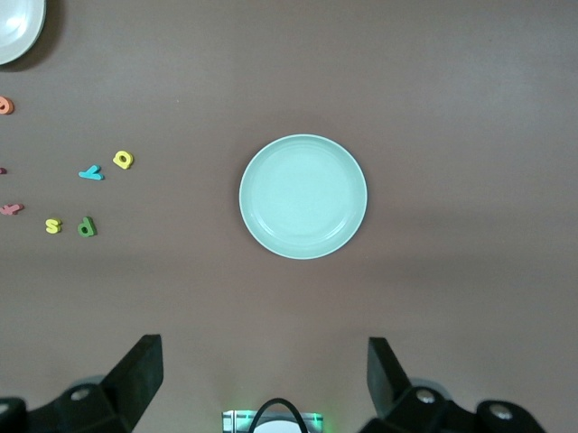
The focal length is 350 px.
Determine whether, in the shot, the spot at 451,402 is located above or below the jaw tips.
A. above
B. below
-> B. below
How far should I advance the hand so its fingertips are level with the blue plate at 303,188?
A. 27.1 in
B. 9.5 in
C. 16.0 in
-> C. 16.0 in
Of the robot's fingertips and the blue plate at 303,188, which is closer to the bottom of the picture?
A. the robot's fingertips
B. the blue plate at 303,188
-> A. the robot's fingertips
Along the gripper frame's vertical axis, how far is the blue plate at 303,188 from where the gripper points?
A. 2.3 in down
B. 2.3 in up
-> B. 2.3 in up
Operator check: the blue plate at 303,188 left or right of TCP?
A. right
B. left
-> A. right
